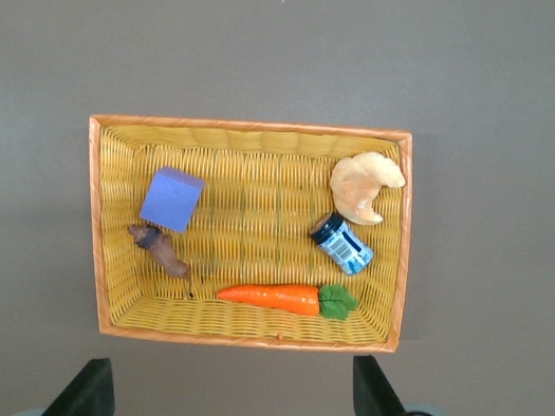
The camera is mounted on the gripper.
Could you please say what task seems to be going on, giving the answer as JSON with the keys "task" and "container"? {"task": "picking or placing assorted objects", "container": "yellow woven basket"}
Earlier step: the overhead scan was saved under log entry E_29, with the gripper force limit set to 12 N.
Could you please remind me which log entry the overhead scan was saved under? Log entry E_29
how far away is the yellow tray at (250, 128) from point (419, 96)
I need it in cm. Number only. 23.7
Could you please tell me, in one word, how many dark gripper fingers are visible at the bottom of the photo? Two
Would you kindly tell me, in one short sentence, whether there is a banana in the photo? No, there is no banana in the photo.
